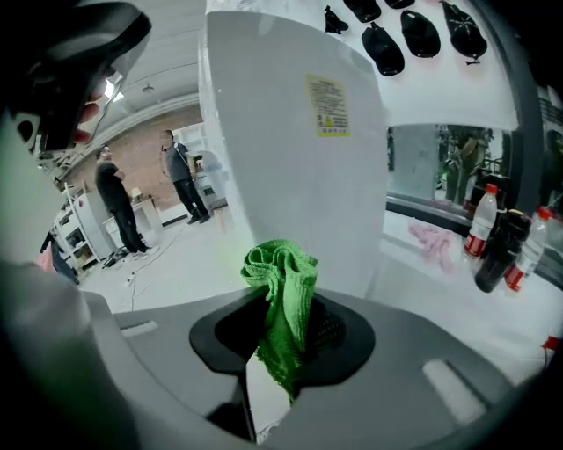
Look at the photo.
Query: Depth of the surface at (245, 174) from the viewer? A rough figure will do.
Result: 99 mm
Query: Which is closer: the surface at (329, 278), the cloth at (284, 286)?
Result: the cloth at (284, 286)
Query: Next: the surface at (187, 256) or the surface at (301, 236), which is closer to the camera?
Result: the surface at (301, 236)
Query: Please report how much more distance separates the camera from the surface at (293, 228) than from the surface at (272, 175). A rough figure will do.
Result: 26 mm
